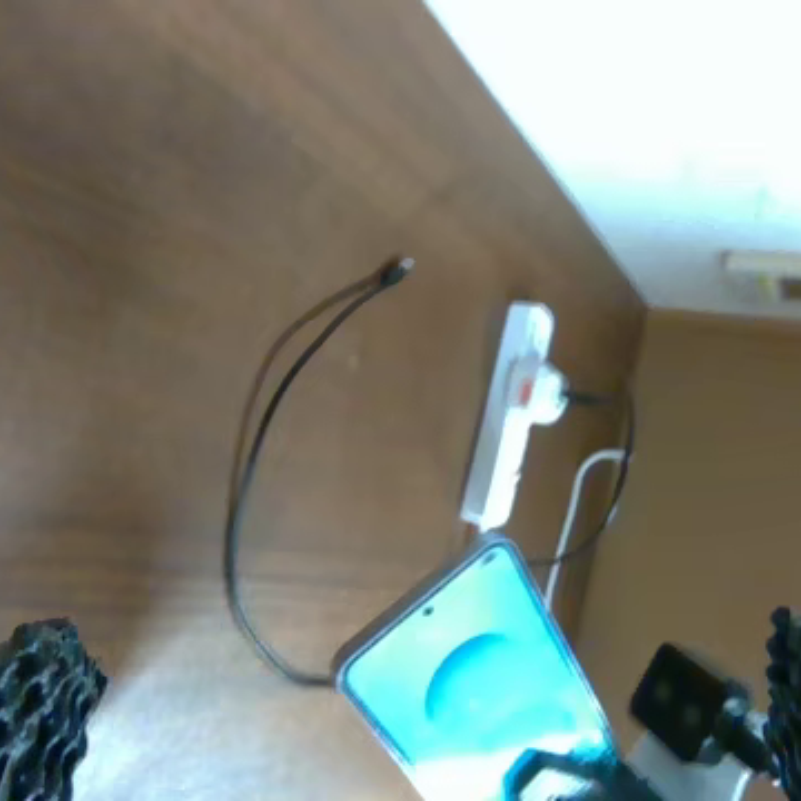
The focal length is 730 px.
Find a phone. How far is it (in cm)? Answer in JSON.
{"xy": [461, 679], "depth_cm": 24.4}
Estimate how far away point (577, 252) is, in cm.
79.1
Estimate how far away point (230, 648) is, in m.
0.431
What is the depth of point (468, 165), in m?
0.575
